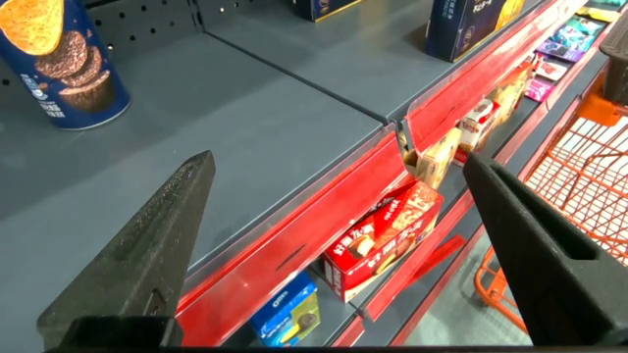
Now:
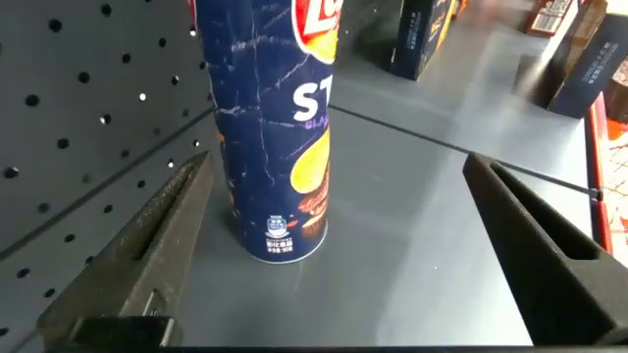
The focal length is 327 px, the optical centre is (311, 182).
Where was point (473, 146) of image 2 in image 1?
[310, 75]
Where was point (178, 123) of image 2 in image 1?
hidden
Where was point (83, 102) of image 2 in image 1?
out of view
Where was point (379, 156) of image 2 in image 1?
[223, 73]
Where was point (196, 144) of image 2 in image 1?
hidden
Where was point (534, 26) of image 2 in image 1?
out of view
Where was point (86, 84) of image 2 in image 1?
out of view
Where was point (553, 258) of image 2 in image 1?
on the gripper
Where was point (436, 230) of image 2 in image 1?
[220, 125]
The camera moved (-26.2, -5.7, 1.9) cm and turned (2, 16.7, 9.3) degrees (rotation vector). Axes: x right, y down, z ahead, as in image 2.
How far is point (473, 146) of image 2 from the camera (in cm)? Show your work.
Same point in image 1: (310, 75)
Lens distortion: small
Without the rotation = (310, 75) rotated by (-2, -16.7, -9.3) degrees = (195, 92)
Disparity in x = 195 - 473 = -278 px
Pixels from centre = 195 - 311 = -116 px
Depth = (focal length · move right - pixels from centre · move ahead) / disparity = (327 · (-26.2) - (-116) · 1.9) / (-278) = (-8567.4 - (-220.4)) / (-278) = -8347 / (-278) = 30.0 cm
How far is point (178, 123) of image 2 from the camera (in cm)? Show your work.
Same point in image 1: hidden, so can't triangulate
Estimated depth ≈ 21.8 cm
